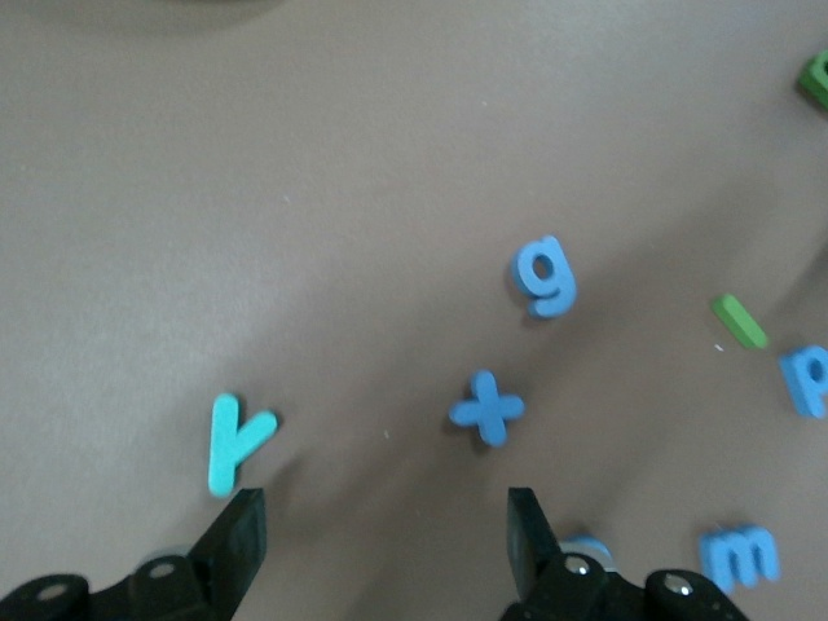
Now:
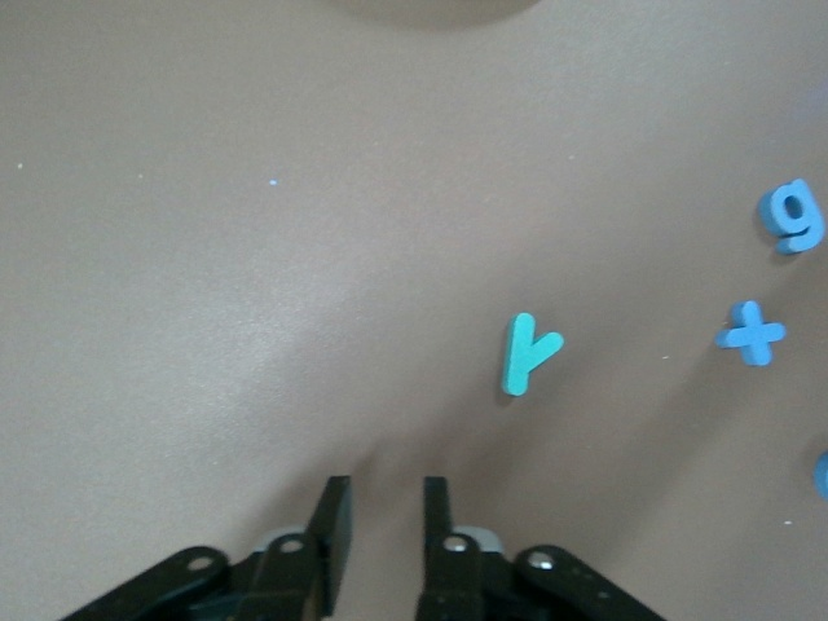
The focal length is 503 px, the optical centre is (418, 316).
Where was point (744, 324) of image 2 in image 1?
[478, 397]
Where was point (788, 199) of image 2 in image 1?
[538, 258]
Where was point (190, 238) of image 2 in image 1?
out of view
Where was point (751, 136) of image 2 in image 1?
[506, 187]
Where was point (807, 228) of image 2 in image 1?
[557, 290]
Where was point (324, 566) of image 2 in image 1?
on the gripper
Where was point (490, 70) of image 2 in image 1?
[193, 95]
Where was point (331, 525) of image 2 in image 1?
on the gripper
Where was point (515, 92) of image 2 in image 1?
[223, 122]
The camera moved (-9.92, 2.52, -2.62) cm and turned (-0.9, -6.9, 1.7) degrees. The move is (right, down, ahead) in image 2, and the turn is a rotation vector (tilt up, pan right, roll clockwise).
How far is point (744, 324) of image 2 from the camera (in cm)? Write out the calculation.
In image 1: (478, 397)
Lens distortion: small
Without the rotation = (478, 397) rotated by (0.9, 6.9, -1.7) degrees = (543, 388)
Shift in x = 543 - 744 = -201 px
Pixels from centre = 543 - 418 = 125 px
Depth = (focal length × move right - pixels from centre × move ahead) / shift = (503 × (-9.92) - 125 × (-2.62)) / (-201) = (-4989.76 - (-327.5)) / (-201) = -4662.26 / (-201) = 23.2 cm
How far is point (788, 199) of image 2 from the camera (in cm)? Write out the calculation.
In image 1: (538, 258)
Lens distortion: small
Without the rotation = (538, 258) rotated by (0.9, 6.9, -1.7) degrees = (603, 243)
Shift in x = 603 - 788 = -185 px
Pixels from centre = 603 - 418 = 185 px
Depth = (focal length × move right - pixels from centre × move ahead) / shift = (503 × (-9.92) - 185 × (-2.62)) / (-185) = (-4989.76 - (-484.7)) / (-185) = -4505.06 / (-185) = 24.4 cm
